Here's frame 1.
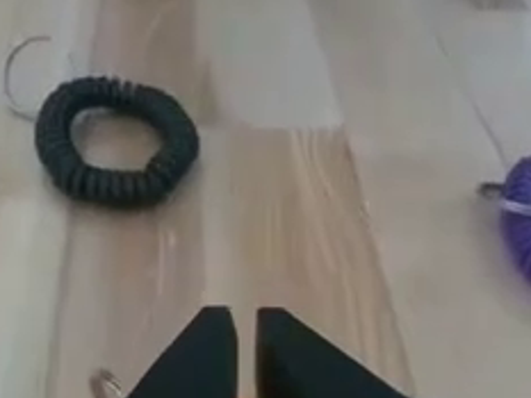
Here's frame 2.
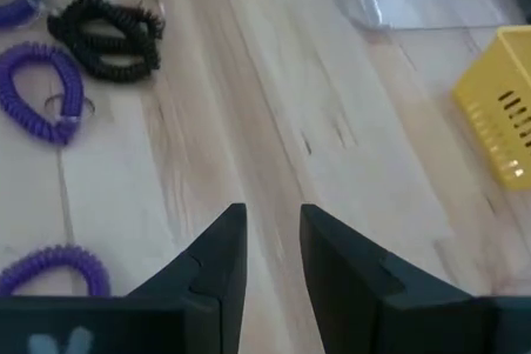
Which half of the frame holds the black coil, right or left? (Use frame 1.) left
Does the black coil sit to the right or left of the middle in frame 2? left
